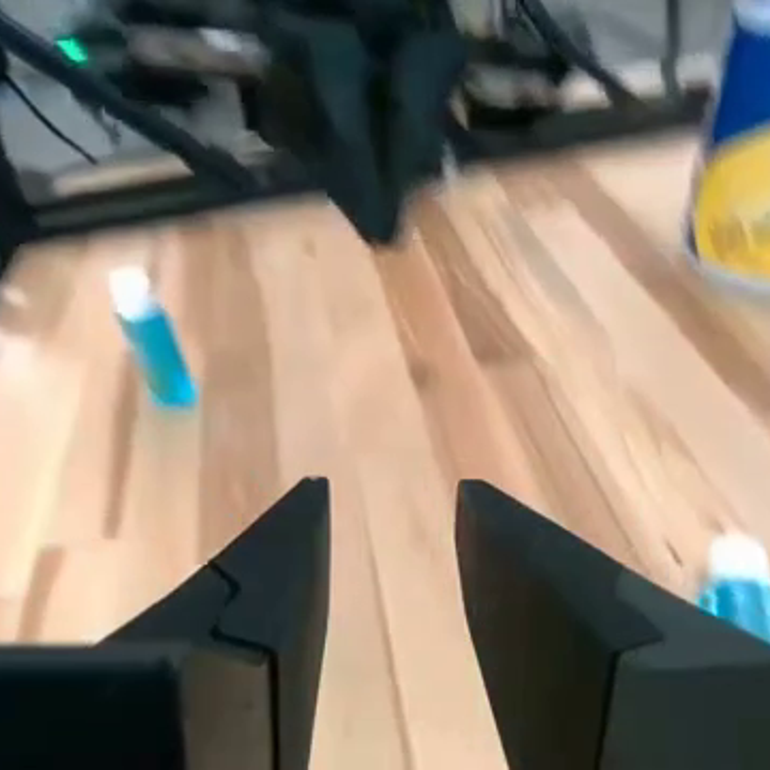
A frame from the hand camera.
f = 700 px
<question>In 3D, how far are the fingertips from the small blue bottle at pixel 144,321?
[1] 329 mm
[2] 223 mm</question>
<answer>1</answer>
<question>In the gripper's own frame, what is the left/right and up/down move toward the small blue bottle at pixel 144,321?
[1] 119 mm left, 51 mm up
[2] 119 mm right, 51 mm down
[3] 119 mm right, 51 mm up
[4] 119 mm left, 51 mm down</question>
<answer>4</answer>
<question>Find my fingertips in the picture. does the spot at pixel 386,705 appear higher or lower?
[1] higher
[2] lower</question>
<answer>2</answer>
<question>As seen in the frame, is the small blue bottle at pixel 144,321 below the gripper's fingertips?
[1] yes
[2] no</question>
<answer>2</answer>
